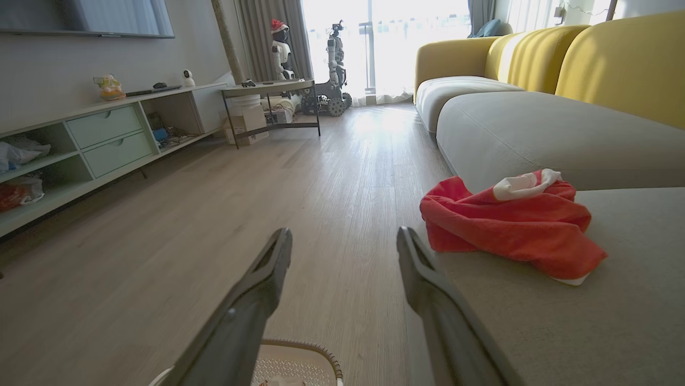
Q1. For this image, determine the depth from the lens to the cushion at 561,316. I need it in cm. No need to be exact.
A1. 24

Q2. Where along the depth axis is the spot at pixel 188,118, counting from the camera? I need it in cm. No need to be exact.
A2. 215

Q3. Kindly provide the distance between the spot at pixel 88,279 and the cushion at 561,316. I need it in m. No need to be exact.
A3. 1.34

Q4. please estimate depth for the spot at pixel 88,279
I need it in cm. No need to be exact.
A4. 95

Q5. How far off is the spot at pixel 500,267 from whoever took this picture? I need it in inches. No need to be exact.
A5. 12

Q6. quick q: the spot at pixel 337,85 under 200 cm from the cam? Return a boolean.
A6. false

